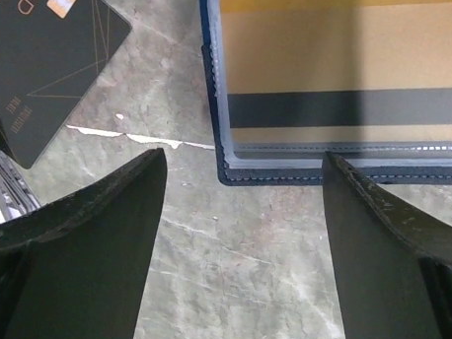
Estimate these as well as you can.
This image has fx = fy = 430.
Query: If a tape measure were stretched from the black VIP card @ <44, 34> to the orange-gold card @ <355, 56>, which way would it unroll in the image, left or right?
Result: right
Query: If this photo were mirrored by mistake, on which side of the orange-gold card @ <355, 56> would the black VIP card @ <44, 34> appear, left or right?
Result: right
